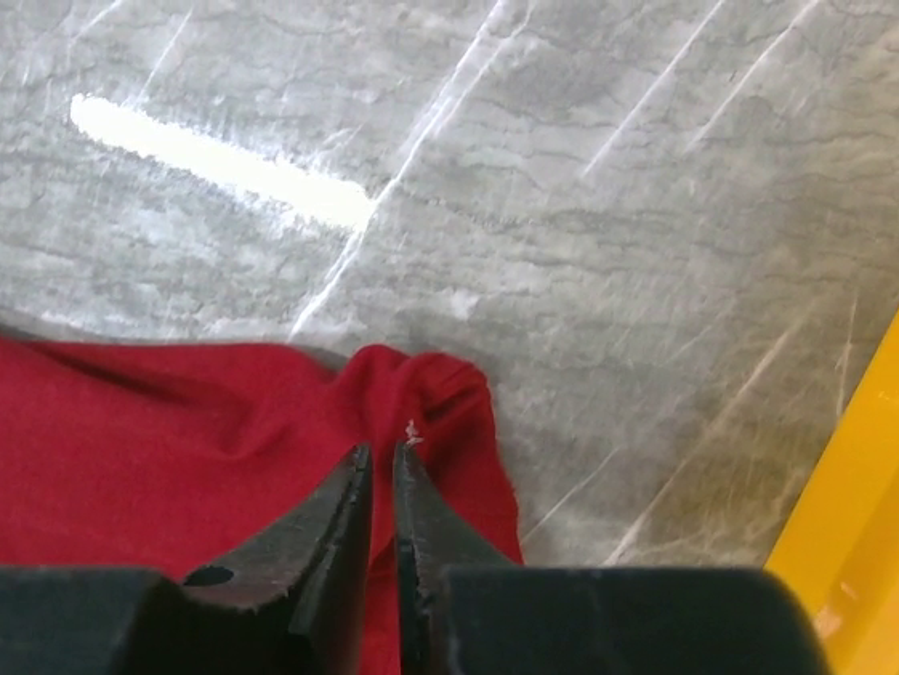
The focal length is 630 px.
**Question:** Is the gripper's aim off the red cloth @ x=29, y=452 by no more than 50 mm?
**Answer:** no

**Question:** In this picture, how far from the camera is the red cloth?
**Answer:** ~199 mm

